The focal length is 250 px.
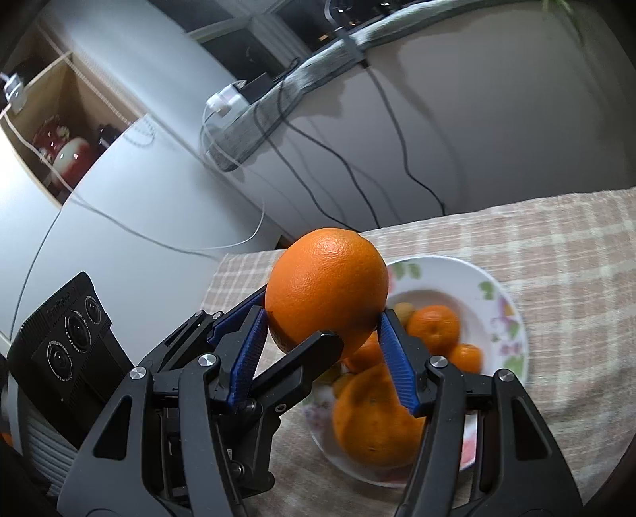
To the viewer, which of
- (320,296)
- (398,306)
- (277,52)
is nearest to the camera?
(320,296)

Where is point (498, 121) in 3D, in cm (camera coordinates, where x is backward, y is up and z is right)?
(-25.3, 19.2, 26.5)

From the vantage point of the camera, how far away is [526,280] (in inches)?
5.69

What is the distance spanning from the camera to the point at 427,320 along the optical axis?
15.1cm

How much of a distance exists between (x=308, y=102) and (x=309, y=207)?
277 millimetres

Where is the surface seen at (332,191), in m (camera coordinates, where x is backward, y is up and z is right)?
(-0.517, 0.129, 0.026)

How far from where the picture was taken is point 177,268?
479 mm

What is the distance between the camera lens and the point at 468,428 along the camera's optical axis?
4.17 inches

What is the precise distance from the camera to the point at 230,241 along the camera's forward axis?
592 millimetres

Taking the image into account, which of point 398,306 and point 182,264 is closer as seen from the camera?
point 398,306

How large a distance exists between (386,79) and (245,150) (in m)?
0.319

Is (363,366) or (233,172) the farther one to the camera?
(233,172)

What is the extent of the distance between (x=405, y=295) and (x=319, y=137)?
32.6 cm

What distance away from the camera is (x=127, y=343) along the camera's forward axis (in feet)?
1.187

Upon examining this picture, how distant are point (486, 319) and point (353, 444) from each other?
0.389ft

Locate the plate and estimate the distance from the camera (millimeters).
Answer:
(505, 302), 125 millimeters

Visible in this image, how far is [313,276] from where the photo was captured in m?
0.108

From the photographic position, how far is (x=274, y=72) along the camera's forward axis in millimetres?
869
